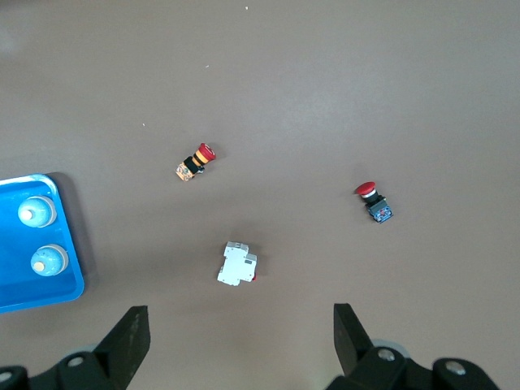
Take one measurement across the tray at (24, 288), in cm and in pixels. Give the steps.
Actual size ≈ 26.2 cm
Edges: (20, 177), (43, 304)
Size in pixels = √((43 − 20)² + (304 − 177)²) = 129 px
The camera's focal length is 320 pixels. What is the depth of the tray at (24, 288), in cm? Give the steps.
Distance = focal length × actual size ÷ size in pixels = 320 × 26.2 ÷ 129 = 65.0 cm
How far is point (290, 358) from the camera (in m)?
0.688
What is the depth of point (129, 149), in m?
0.621
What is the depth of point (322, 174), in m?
0.623
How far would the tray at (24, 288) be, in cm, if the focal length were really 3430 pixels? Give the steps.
Distance = focal length × actual size ÷ size in pixels = 3430 × 26.2 ÷ 129 = 696.6 cm
